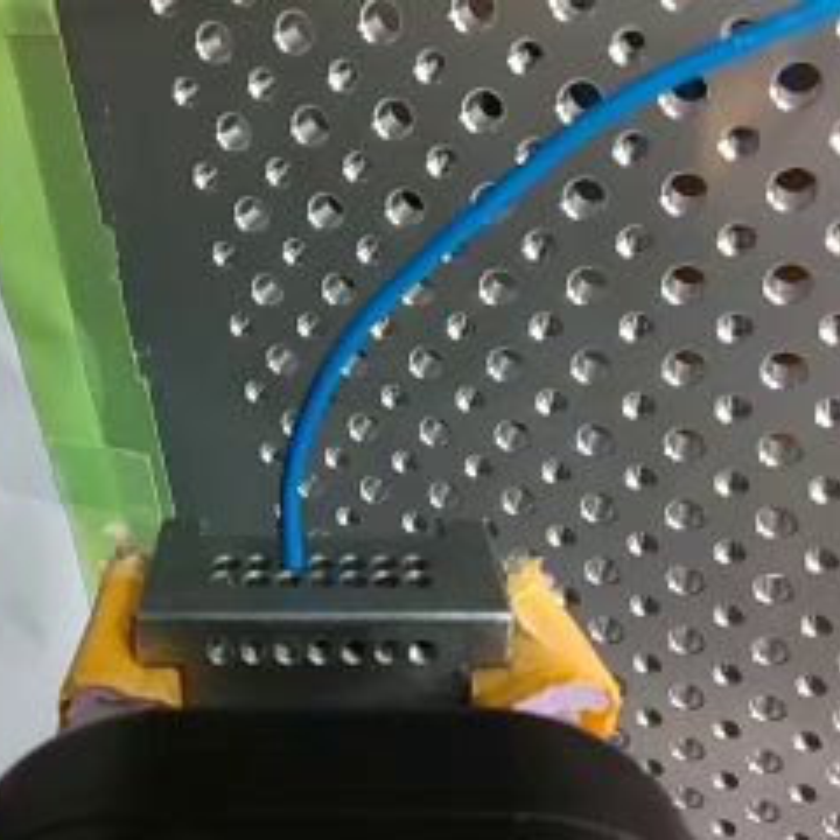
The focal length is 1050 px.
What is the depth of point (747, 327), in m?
0.23
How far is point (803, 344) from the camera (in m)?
0.22
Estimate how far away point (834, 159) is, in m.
0.20
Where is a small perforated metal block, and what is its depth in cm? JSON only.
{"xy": [362, 631], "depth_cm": 11.0}
